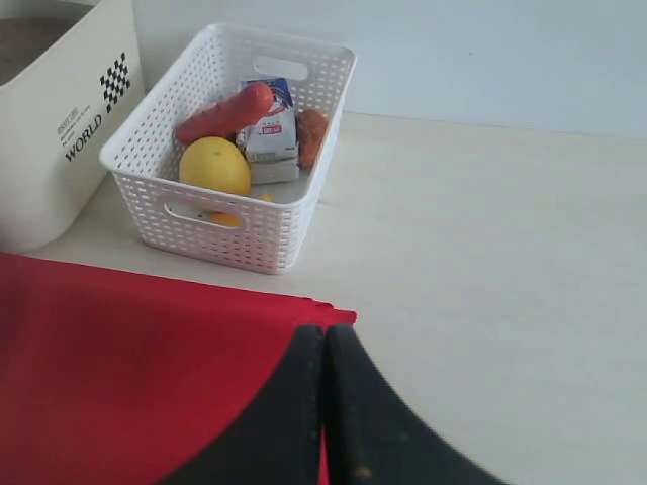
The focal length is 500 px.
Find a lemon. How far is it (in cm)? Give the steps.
Pixel: (212, 164)
Edge pixels: (182, 157), (248, 169)
Apparent size = sqrt((248 - 182)^2 + (169 - 157)^2) = 67 px
Physical size: about 5.4 cm
Distance = focal length * physical size / apparent size = 500 * 5.4 / 67 = 40.3 cm
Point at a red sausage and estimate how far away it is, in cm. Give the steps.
Pixel: (244, 110)
Edge pixels: (219, 104), (234, 133)
Apparent size = sqrt((234 - 219)^2 + (133 - 104)^2) = 33 px
Physical size: about 2.6 cm
Distance = focal length * physical size / apparent size = 500 * 2.6 / 33 = 39.4 cm
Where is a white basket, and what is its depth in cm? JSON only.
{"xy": [225, 55], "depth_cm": 48.7}
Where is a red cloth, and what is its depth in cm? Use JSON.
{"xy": [119, 361], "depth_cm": 30.9}
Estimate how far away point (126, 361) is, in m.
0.31
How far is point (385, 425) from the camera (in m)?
0.07
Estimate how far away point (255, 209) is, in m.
0.33
